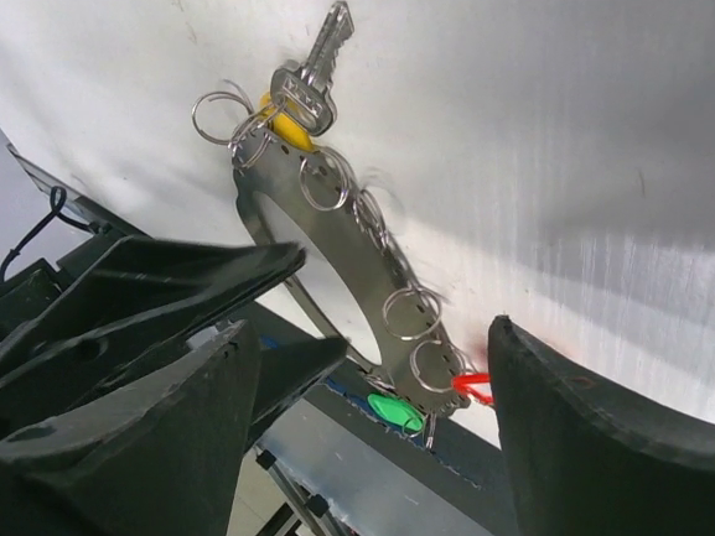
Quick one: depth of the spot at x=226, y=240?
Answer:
Approximately 33.7 centimetres.
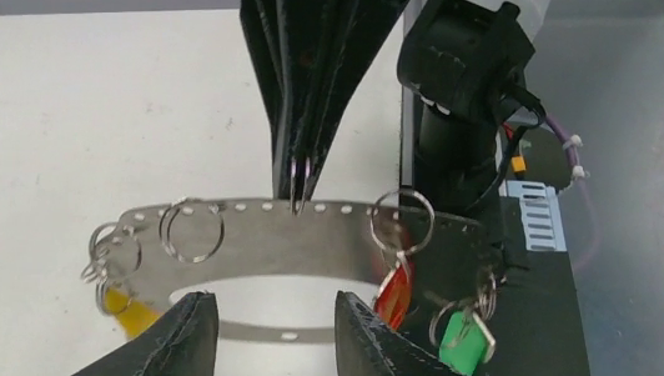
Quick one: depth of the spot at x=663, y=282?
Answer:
Approximately 41.8 centimetres.
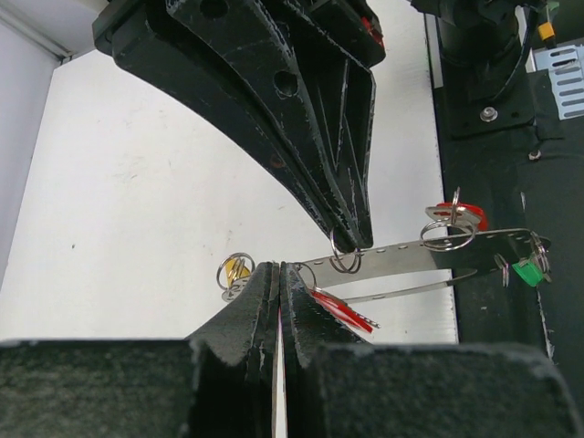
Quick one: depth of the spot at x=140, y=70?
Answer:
Approximately 13.1 centimetres.
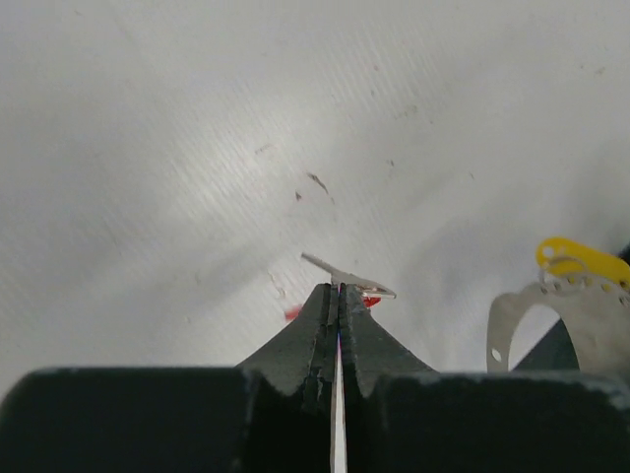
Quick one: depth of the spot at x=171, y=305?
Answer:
Approximately 25.1 centimetres.
